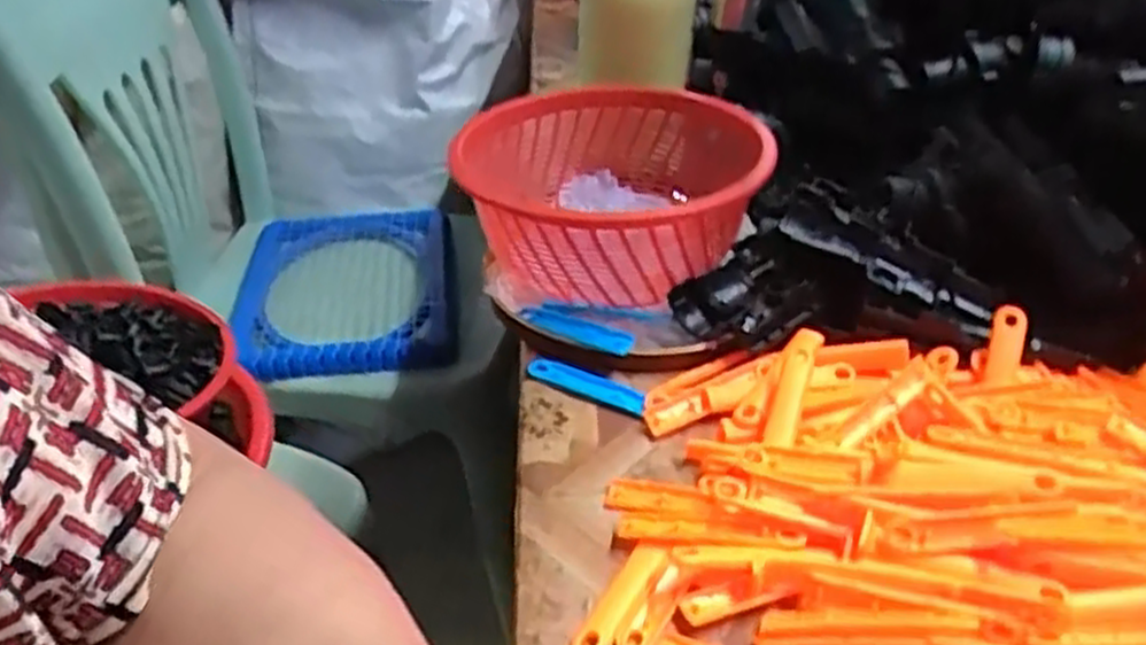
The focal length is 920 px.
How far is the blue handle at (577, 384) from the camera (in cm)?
47.3
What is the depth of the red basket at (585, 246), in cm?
55.0
